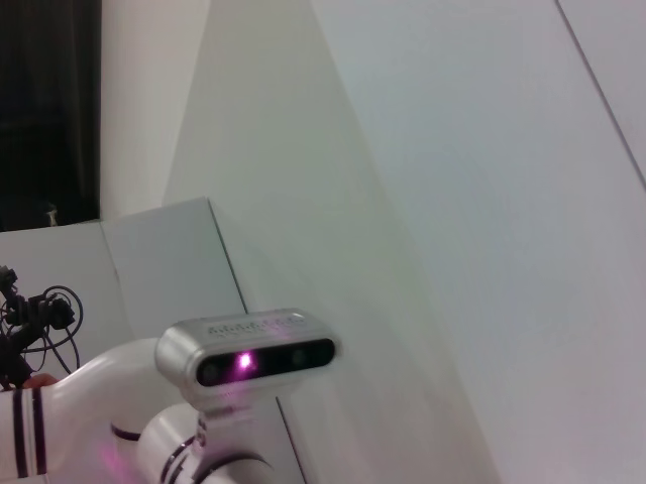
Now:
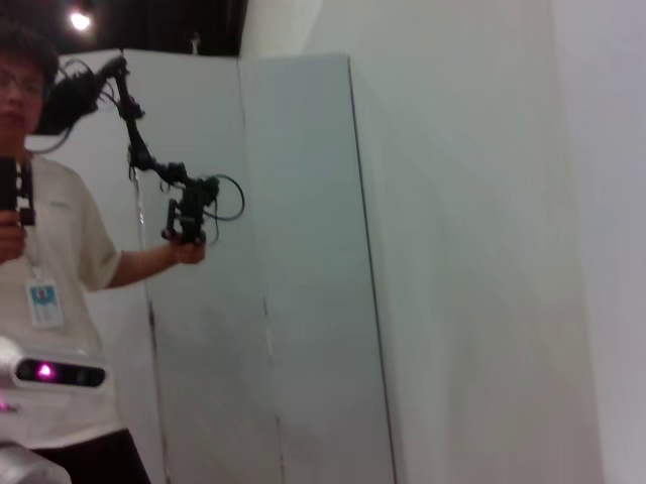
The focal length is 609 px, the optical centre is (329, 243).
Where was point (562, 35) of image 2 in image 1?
[374, 153]
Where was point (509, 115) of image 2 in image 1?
[357, 223]
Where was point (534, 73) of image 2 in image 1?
[367, 185]
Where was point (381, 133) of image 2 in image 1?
[253, 261]
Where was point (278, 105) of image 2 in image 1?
[149, 257]
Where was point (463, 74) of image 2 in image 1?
[312, 196]
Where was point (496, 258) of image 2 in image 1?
[380, 349]
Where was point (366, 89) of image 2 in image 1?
[232, 225]
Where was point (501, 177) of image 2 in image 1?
[365, 276]
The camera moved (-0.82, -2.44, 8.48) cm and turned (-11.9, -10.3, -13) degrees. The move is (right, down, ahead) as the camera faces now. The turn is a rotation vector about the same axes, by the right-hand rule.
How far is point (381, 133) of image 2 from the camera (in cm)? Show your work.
Same point in image 1: (253, 261)
Lens distortion: small
Without the rotation = (253, 261) rotated by (11.9, 10.3, 13) degrees = (374, 129)
Shift in x = 374 - 381 = -7 px, too small to triangulate
Depth ≈ 163.0 cm
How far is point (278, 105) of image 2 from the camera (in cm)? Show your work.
Same point in image 1: (149, 257)
Lens distortion: small
Without the rotation = (149, 257) rotated by (11.9, 10.3, 13) degrees = (276, 103)
Shift in x = 276 - 278 = -2 px, too small to triangulate
Depth ≈ 174.9 cm
